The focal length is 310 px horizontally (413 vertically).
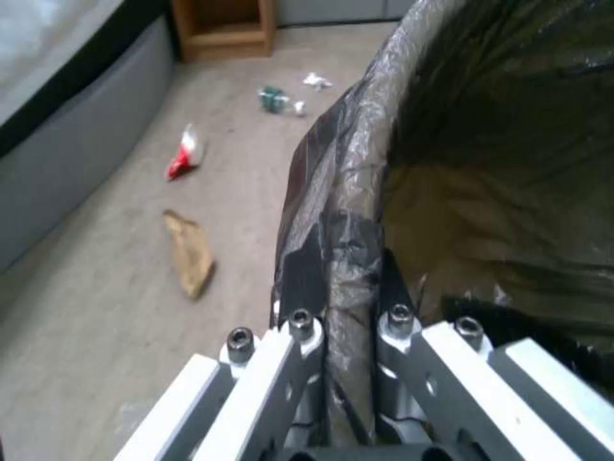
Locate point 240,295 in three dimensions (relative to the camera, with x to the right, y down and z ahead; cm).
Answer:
(-12.1, 8.2, 57.9)

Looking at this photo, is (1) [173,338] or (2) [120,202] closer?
(1) [173,338]

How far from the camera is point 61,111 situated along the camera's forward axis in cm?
77.4

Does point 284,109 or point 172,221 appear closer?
point 172,221

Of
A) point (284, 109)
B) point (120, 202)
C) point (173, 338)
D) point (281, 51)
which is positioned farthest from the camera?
point (281, 51)

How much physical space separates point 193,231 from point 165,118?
0.52 m

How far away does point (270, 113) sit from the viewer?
3.331ft

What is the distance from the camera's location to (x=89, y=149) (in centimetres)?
84.6

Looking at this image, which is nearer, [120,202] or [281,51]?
[120,202]

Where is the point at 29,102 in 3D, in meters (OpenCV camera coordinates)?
(-0.617, -0.224, 0.690)

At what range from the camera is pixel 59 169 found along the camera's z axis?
0.77 m

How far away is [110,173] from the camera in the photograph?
0.90 metres

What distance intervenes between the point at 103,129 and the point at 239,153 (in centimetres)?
39.5

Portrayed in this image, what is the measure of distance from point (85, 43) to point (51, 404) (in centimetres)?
70.4

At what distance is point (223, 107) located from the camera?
41.85 inches

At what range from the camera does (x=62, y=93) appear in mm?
776

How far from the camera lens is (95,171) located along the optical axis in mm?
864

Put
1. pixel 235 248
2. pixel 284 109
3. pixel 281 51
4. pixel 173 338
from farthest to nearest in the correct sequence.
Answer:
pixel 281 51
pixel 284 109
pixel 235 248
pixel 173 338

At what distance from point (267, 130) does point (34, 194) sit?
1.927 feet

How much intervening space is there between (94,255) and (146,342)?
0.28 metres

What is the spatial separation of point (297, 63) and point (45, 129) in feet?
2.75

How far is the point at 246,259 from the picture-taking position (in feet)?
2.07

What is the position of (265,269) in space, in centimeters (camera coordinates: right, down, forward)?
(-8.0, 5.0, 61.2)
